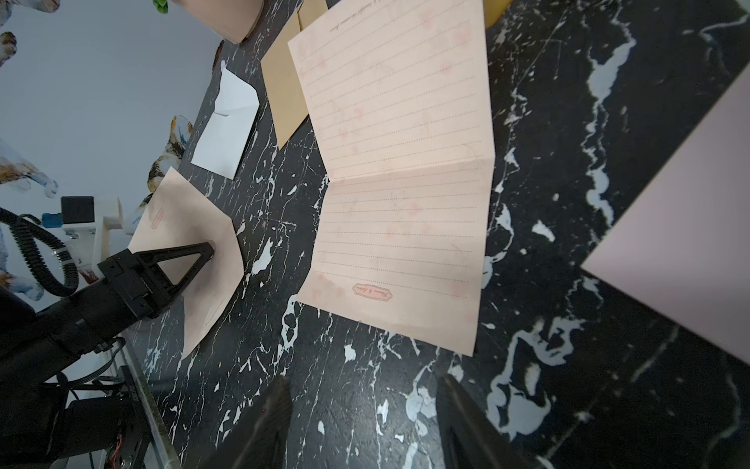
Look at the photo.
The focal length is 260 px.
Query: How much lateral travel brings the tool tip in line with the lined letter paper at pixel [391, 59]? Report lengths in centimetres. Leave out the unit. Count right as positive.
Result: 1.6
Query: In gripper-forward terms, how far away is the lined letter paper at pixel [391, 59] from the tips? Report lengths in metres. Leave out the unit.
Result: 0.129
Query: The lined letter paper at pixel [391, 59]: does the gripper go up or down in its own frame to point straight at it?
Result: up
